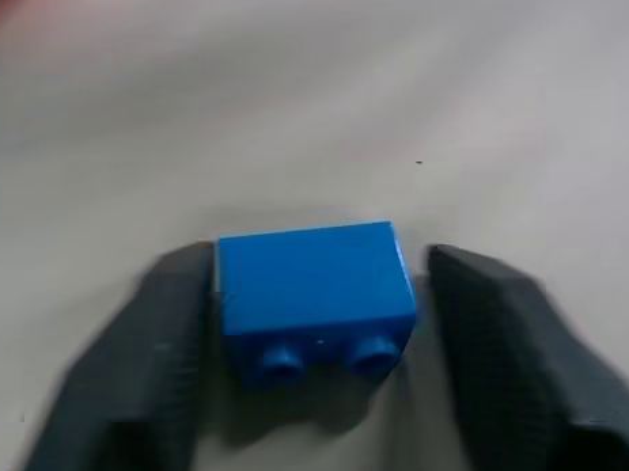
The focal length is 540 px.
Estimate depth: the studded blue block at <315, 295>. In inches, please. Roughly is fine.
3 inches
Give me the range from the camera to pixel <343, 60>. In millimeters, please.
154 millimeters
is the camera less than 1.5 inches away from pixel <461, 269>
no
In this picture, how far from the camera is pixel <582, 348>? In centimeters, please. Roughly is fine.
7 centimeters
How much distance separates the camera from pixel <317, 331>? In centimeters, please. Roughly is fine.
9 centimeters
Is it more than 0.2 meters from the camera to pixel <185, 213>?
no
